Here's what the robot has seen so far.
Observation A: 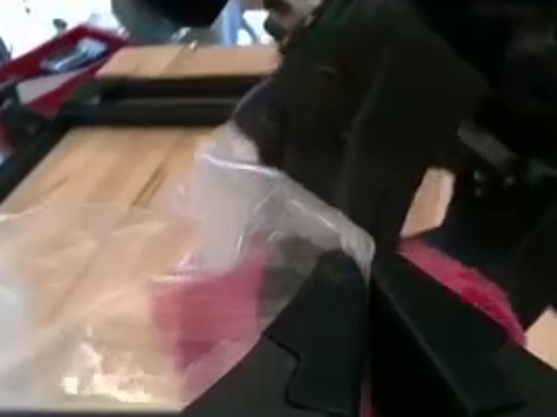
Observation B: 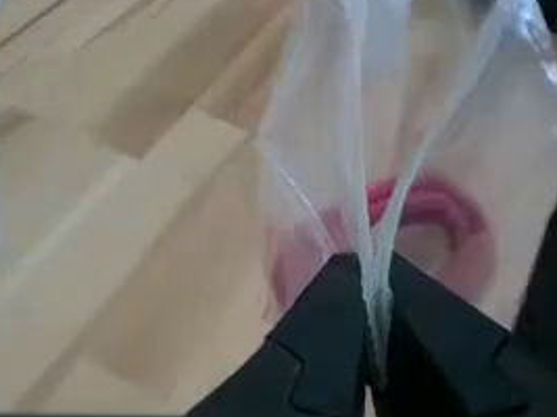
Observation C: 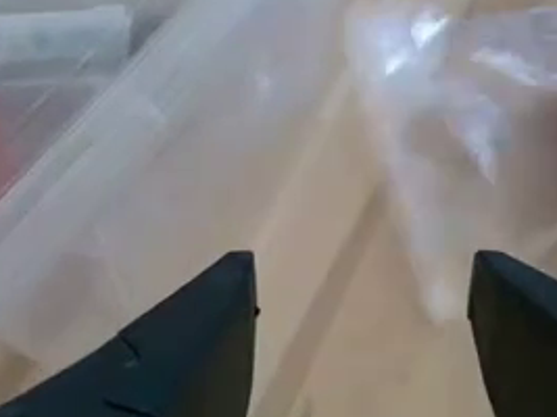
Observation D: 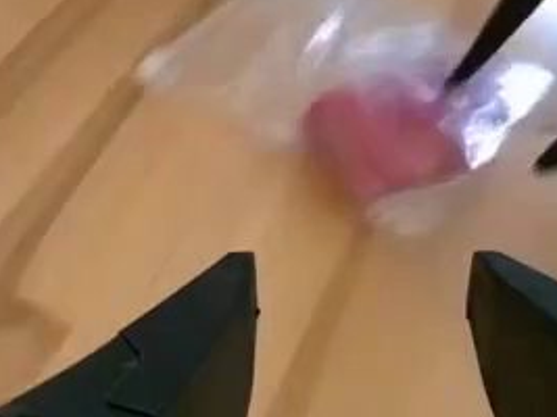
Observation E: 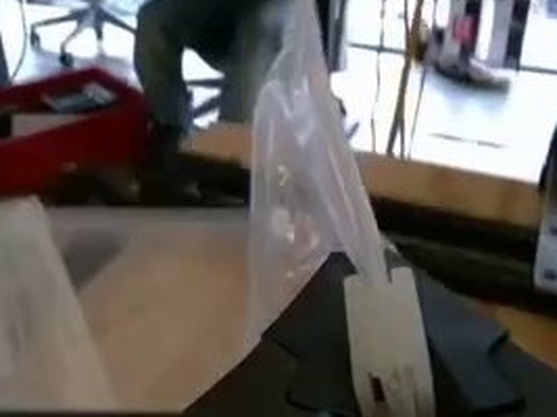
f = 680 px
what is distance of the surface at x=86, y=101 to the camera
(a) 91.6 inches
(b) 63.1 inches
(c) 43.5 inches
(a)
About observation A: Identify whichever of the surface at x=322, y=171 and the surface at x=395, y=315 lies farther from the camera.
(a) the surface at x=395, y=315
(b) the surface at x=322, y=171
(b)
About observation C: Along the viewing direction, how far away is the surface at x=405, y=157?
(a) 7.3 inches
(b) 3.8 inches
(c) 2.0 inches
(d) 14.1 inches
(d)
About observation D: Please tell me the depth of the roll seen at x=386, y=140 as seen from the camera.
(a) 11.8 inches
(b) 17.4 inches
(a)
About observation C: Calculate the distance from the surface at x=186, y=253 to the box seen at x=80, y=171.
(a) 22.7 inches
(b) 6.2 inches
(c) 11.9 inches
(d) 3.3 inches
(b)
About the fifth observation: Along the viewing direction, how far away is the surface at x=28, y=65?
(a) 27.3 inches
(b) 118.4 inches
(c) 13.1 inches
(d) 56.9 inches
(b)
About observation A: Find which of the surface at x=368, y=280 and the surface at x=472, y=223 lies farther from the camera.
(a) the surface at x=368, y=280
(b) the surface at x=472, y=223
(b)
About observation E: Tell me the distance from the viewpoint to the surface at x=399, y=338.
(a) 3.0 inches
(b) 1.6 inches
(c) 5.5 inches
(a)
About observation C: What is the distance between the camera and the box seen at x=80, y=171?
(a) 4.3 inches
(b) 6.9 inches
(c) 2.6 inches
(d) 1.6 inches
(b)
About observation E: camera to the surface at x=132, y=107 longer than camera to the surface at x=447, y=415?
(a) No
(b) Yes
(b)
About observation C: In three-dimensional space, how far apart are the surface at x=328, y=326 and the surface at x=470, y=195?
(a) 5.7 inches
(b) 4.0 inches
(b)
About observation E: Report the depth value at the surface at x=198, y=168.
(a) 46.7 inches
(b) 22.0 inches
(b)
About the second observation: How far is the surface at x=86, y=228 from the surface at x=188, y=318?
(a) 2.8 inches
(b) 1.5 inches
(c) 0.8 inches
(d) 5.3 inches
(a)
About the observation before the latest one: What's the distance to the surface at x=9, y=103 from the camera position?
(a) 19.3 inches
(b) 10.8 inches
(b)
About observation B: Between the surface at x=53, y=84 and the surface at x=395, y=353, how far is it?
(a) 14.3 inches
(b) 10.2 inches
(a)
